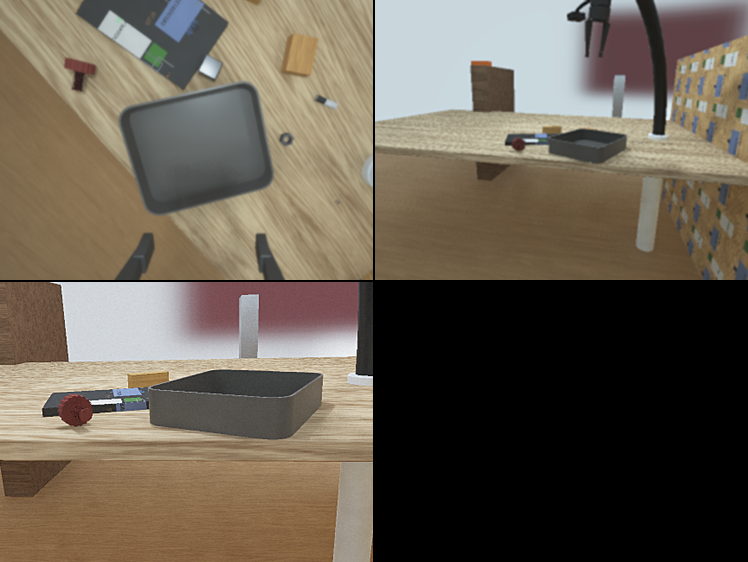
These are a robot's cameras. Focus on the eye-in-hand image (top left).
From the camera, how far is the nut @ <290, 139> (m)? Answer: Somewhere near 0.460 metres.
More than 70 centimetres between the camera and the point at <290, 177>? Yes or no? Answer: No
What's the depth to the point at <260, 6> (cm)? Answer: The depth is 42.5 centimetres.
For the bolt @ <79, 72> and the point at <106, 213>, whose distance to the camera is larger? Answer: The point at <106, 213>, I'd say.
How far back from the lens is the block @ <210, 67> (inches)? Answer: Close to 16.5 inches.
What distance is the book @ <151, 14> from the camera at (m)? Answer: Roughly 0.432 metres.
